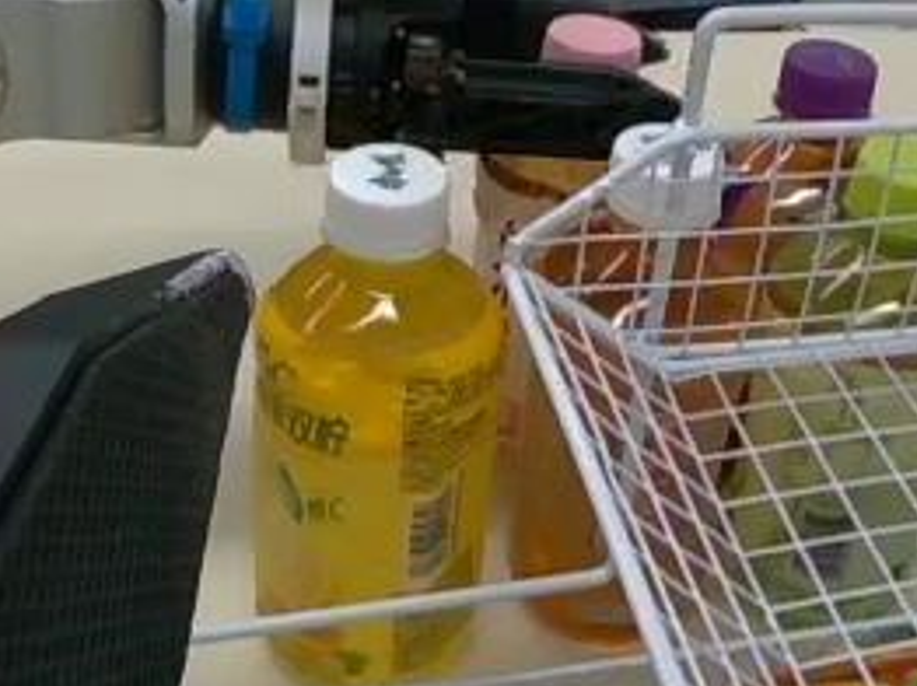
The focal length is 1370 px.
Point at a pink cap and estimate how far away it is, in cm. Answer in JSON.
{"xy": [589, 40], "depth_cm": 40.0}
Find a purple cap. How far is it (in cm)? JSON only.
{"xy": [831, 75], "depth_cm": 39.5}
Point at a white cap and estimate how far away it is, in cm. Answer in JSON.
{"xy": [386, 187], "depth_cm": 31.7}
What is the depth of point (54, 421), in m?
0.070
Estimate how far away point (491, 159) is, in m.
0.401
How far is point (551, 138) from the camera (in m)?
0.388
